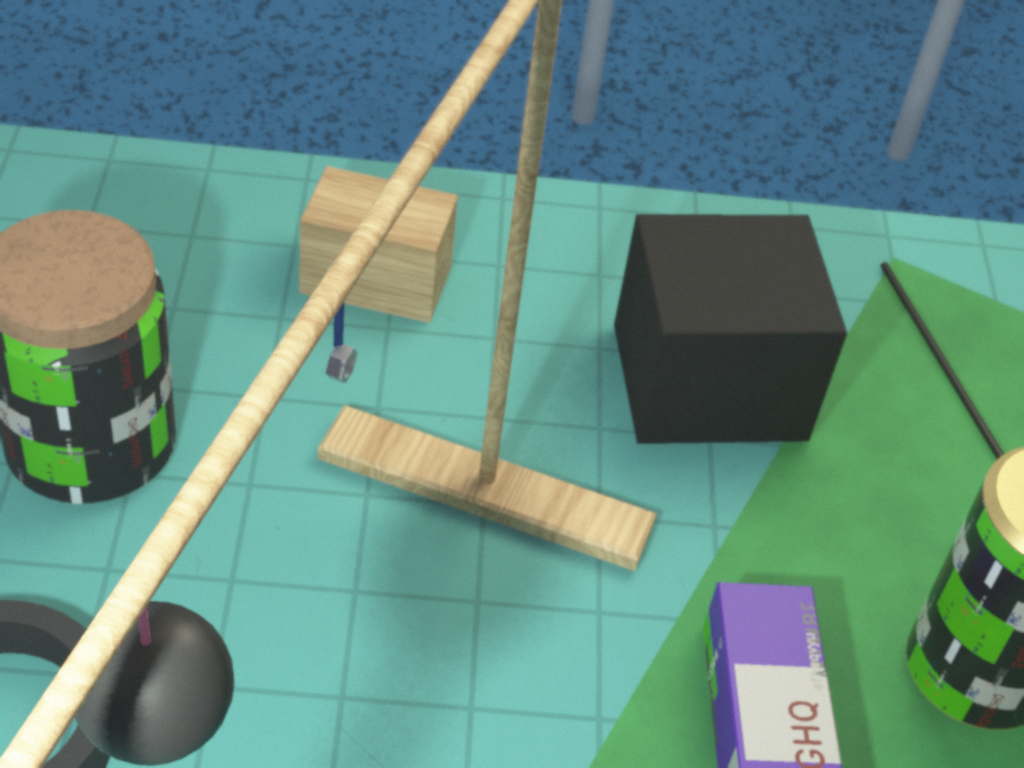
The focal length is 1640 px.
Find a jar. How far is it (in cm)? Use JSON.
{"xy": [83, 358], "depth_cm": 68.2}
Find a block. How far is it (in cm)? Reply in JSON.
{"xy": [400, 259], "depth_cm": 82.6}
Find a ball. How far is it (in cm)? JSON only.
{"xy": [161, 690], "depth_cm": 38.5}
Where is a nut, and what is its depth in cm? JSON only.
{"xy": [341, 363], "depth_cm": 45.8}
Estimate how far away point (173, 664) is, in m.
0.387
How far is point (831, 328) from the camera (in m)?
0.764
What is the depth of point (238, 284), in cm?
86.1
